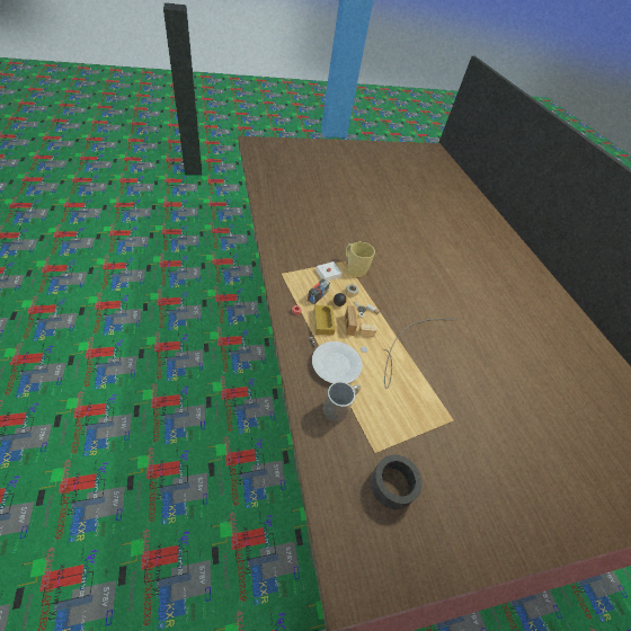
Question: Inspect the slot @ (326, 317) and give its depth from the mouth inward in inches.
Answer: 0.6 inches

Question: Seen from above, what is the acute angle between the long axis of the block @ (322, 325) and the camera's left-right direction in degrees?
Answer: 86 degrees

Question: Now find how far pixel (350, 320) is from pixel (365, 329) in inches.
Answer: 2.1 inches

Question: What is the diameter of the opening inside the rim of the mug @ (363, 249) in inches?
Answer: 3.1 inches

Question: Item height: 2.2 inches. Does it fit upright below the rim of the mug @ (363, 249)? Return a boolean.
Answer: True

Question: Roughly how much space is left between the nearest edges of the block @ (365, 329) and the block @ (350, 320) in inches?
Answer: 0.6 inches

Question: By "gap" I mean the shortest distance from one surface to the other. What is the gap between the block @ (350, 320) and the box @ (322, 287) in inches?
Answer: 3.8 inches

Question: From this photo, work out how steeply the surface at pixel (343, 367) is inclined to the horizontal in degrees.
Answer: 2 degrees

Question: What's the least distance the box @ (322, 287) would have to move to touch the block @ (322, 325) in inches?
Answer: 0.9 inches

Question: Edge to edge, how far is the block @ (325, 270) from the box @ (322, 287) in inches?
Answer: 1.2 inches

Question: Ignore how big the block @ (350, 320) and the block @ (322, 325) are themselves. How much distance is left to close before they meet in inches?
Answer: 1.5 inches

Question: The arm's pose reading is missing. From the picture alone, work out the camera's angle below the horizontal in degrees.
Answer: 49 degrees

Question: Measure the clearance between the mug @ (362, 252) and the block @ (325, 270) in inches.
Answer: 1.4 inches

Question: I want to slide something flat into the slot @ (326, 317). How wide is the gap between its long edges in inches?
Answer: 1.1 inches

